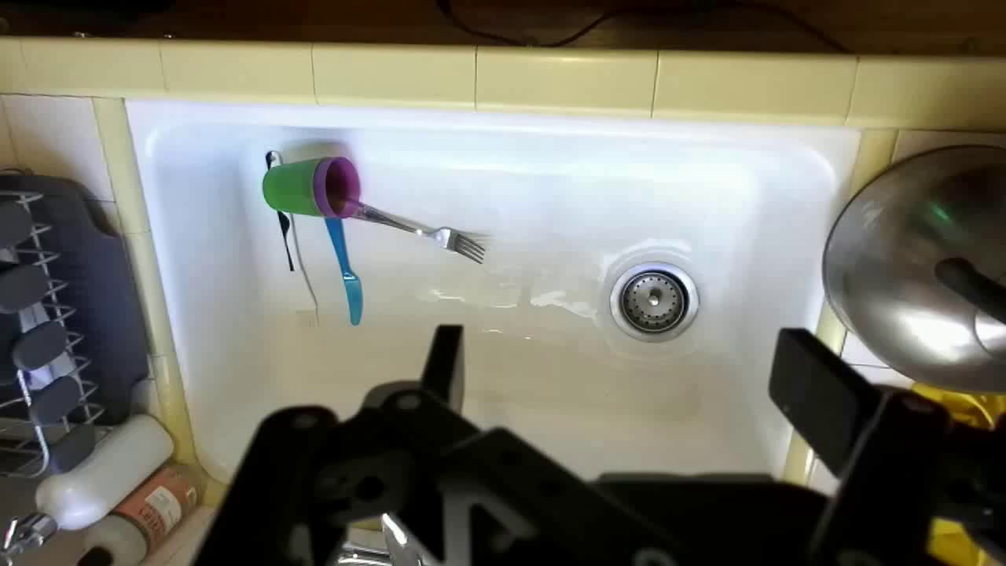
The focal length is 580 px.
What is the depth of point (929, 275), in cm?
41.9
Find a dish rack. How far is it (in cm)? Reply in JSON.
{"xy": [29, 437], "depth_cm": 62.2}
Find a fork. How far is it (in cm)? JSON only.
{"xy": [462, 242], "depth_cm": 75.3}
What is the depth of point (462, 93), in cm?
51.3
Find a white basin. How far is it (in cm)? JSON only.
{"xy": [599, 195], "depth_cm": 70.1}
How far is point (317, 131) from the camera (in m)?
0.723
